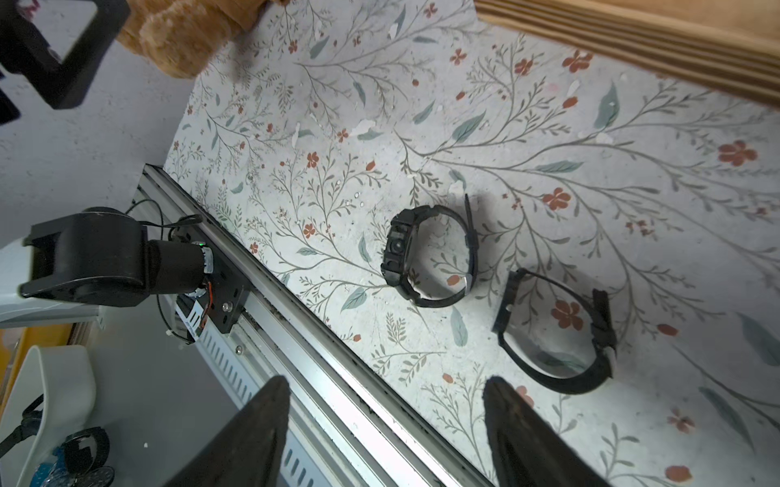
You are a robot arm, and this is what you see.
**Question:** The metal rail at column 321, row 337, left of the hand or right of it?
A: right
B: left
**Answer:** B

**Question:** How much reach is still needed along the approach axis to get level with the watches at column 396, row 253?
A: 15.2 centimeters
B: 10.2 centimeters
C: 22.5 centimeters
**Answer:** B

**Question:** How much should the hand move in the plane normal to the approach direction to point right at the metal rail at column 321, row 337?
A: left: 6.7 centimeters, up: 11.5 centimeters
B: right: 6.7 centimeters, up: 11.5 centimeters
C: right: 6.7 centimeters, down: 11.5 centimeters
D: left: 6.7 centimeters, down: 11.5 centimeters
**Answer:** D

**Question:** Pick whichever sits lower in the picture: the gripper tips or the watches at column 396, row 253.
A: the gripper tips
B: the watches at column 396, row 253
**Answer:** A

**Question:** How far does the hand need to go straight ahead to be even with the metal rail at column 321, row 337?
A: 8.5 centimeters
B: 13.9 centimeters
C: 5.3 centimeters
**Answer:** B

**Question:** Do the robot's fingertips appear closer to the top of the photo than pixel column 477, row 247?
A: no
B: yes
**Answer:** A

